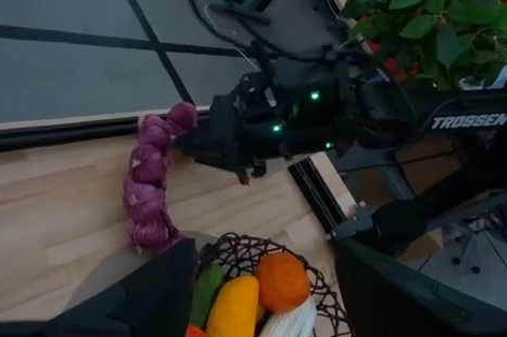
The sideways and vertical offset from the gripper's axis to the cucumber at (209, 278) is 4.6 cm left and 19.0 cm down.
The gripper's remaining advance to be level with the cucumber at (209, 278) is 27.8 cm.
